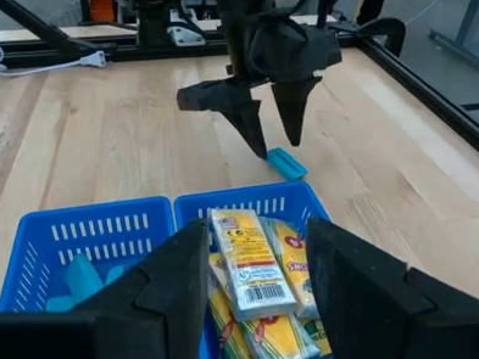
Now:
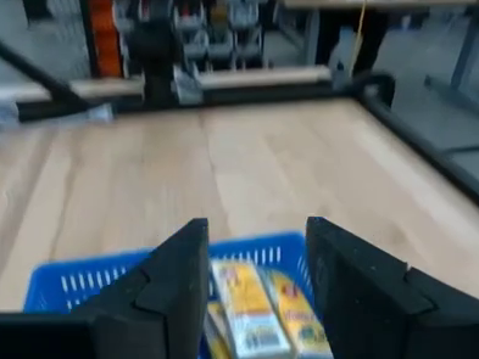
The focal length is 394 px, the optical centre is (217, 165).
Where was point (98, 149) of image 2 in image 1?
[90, 95]
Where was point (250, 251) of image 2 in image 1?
[252, 201]
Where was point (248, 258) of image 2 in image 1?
[249, 208]
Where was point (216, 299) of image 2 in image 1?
[216, 250]
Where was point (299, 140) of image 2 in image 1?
hidden
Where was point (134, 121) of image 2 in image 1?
[129, 67]
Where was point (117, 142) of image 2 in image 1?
[110, 89]
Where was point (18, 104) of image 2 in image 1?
[4, 49]
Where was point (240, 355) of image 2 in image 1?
[242, 307]
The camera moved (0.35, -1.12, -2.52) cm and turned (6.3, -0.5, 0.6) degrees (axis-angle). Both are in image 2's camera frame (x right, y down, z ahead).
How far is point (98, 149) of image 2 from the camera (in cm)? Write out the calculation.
In image 1: (90, 95)
Lens distortion: small
With the camera's turn undone = (90, 95) rotated by (-6.3, 0.5, -0.6) degrees = (95, 140)
Disparity in y = 140 − 149 = -9 px, too small to triangulate
Depth by eye ≈ 61.3 cm
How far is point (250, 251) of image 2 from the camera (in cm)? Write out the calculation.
In image 1: (252, 201)
Lens distortion: small
With the camera's turn undone = (252, 201) rotated by (-6.3, 0.5, -0.6) degrees = (257, 245)
Disparity in x = 257 − 250 = 7 px, too small to triangulate
Depth by eye ≈ 34.8 cm
